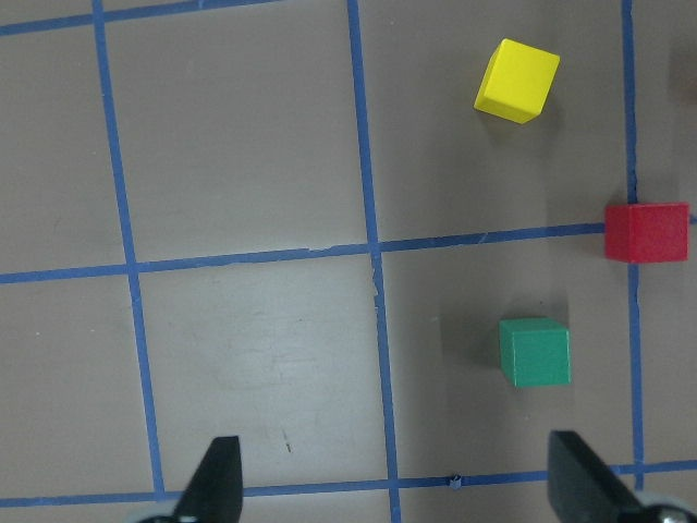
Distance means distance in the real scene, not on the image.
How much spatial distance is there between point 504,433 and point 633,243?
0.705ft

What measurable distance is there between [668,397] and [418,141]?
0.343 meters

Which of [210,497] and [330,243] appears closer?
[210,497]

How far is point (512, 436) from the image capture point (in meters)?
0.495

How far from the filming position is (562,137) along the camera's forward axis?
46.3 centimetres

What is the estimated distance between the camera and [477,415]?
1.623 ft

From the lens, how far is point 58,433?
518 mm

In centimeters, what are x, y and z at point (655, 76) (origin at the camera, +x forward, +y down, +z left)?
(45.4, -16.8, -27.4)

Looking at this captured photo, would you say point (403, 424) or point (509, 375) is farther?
point (403, 424)

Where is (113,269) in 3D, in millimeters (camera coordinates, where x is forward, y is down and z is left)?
(497, 6, 234)

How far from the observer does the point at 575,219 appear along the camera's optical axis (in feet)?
1.544

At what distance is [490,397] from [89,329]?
40.3 centimetres

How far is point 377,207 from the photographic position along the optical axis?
0.478 metres

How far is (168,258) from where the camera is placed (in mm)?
493

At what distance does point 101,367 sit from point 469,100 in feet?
1.453

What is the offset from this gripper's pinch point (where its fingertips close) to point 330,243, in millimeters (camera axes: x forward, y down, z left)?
(323, -77, 32)

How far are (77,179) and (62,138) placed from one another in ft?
0.133

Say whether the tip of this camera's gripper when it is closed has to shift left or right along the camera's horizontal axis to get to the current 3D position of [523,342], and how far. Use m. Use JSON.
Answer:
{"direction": "right", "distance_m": 0.136}

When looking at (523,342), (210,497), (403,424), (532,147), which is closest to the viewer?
(210,497)

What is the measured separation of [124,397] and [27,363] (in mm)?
105

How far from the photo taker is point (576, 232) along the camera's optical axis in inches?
18.58

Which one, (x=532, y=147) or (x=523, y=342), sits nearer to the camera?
(x=523, y=342)

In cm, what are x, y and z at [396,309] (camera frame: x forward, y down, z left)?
(48.7, 4.5, -4.4)

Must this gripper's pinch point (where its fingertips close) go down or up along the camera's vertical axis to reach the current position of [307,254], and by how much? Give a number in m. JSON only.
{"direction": "up", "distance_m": 0.066}

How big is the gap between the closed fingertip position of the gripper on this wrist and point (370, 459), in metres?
0.371

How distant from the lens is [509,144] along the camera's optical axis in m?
0.466

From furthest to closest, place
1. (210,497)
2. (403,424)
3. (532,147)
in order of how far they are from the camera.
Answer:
(403,424) > (532,147) > (210,497)
